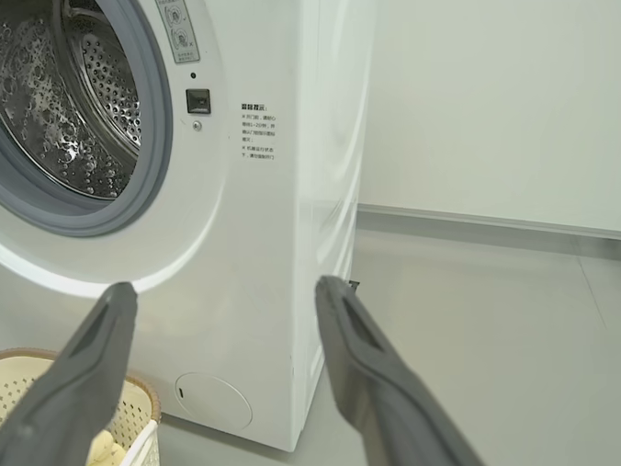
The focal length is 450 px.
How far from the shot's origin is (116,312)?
0.305 feet

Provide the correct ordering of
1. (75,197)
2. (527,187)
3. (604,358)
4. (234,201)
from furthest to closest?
1. (527,187)
2. (604,358)
3. (75,197)
4. (234,201)

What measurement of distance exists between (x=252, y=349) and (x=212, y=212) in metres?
0.166

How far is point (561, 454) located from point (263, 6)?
657mm

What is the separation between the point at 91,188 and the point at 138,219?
115mm

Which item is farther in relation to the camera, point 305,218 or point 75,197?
point 75,197

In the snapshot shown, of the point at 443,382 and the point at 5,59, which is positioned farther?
the point at 443,382

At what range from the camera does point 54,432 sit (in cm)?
6.7

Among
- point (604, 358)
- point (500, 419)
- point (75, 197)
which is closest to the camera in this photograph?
point (75, 197)

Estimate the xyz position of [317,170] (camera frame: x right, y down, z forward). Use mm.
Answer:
(5, -59, 443)

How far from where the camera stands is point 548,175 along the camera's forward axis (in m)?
0.998

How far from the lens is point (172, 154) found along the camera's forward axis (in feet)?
1.384

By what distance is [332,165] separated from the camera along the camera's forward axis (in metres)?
0.515

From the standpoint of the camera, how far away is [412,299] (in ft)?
3.047

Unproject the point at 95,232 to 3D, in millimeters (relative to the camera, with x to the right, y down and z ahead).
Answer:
(-247, -1, 497)

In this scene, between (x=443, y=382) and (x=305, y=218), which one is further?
(x=443, y=382)

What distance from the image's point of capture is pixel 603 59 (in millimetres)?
885

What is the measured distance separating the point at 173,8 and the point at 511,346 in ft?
2.436

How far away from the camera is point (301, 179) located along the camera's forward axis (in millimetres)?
395

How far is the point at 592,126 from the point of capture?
941 millimetres

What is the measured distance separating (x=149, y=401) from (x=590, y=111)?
913 millimetres

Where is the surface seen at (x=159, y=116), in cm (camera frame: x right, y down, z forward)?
(-13.7, -10.6, 40.0)

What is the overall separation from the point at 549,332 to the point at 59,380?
3.009 ft
